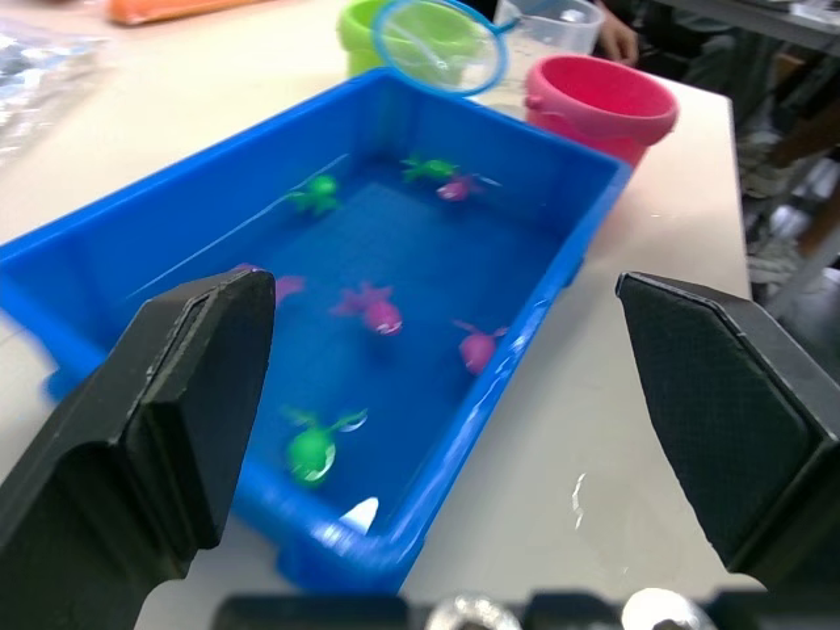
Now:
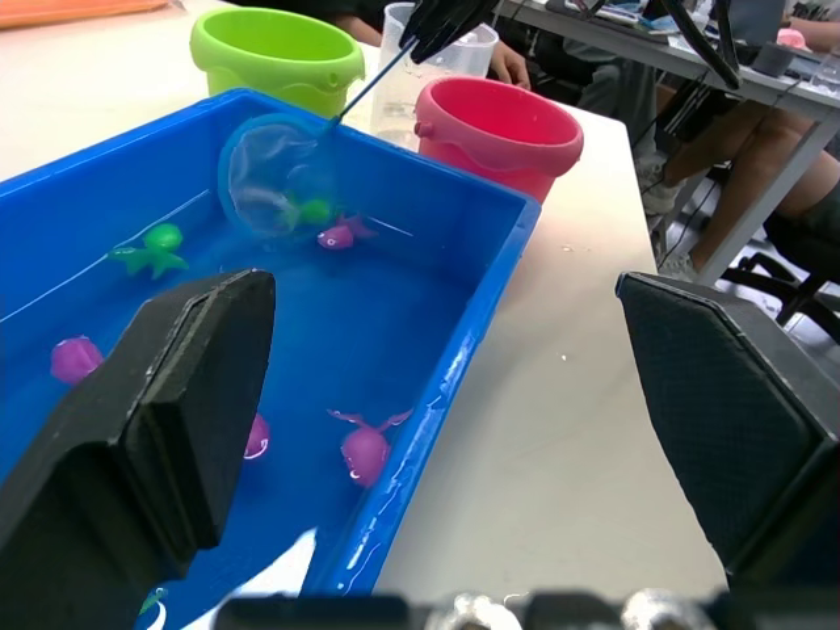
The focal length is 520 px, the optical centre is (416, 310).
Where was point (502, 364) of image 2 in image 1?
[587, 304]
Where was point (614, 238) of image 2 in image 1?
[703, 211]
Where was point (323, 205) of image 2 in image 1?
[442, 164]
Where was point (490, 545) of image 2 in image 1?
[569, 431]
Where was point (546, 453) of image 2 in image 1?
[620, 374]
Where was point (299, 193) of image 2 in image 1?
[423, 154]
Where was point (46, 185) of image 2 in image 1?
[256, 140]
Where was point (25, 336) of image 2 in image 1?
[235, 250]
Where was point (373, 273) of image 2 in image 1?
[481, 224]
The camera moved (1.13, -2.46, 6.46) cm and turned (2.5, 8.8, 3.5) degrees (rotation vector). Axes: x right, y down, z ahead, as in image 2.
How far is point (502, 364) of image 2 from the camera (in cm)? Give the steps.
Match in image 1: (587, 304)
Lens distortion: small
Without the rotation = (587, 304) rotated by (-2.5, -8.8, -3.5) degrees = (502, 319)
Shift in y = 319 - 364 = -45 px
Pixels from centre = 319 - 310 = 9 px
Depth = (focal length * move down - pixels from centre * move ahead) / shift = (520 * (-2.46) - 9 * 6.46) / (-45) = (-1279.2 - 58.14) / (-45) = -1337.34 / (-45) = 29.7 cm
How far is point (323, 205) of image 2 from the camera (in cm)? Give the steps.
Match in image 1: (442, 164)
Lens distortion: small
Without the rotation = (442, 164) rotated by (-2.5, -8.8, -3.5) degrees = (354, 189)
Shift in x = 354 - 323 = 31 px
Pixels from centre = 354 - 416 = -62 px
Depth = (focal length * move right - pixels from centre * move ahead) / shift = (520 * 1.13 - (-62) * 6.46) / 31 = (587.6 - (-400.52)) / 31 = 988.12 / 31 = 31.9 cm
